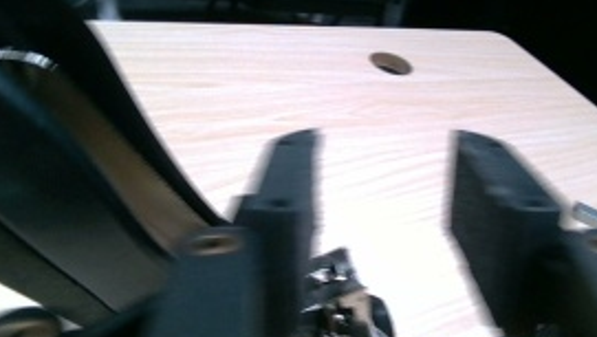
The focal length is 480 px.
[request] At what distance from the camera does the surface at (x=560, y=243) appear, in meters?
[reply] 0.074 meters
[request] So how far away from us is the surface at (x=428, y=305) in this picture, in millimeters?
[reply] 294 millimeters
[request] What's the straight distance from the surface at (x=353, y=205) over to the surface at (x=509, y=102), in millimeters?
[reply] 283 millimeters
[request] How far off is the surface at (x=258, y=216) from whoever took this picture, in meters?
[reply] 0.080 meters
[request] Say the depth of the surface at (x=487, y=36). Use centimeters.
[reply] 66.0 centimeters
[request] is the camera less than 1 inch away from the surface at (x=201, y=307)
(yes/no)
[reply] no
